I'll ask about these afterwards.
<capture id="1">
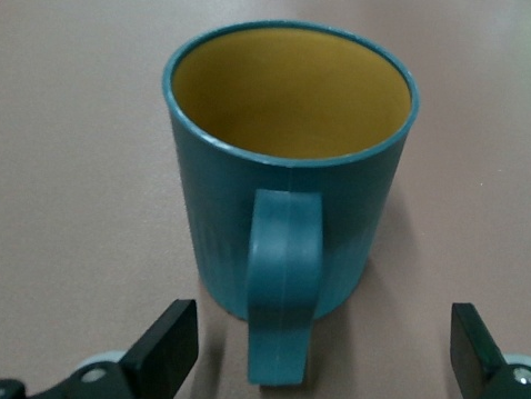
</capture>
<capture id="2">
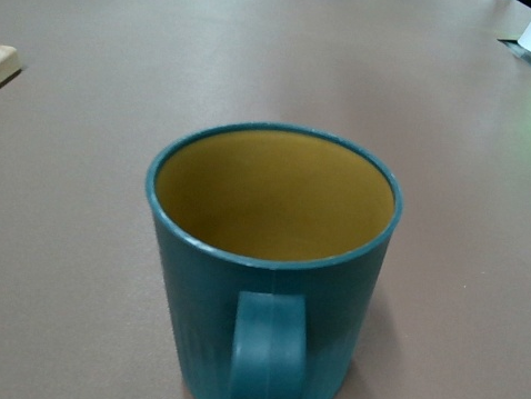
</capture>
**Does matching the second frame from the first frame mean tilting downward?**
No.

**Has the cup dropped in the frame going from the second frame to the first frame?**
No.

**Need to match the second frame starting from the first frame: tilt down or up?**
Up.

